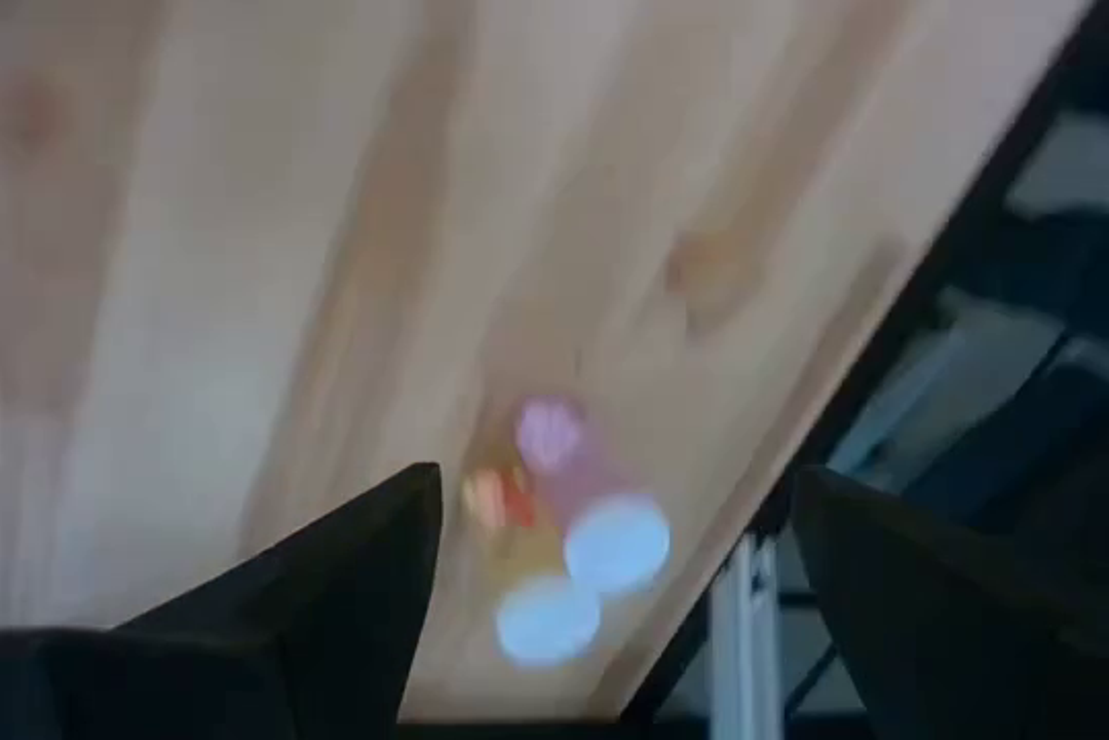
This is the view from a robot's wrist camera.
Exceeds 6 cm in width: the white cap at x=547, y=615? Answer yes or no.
No
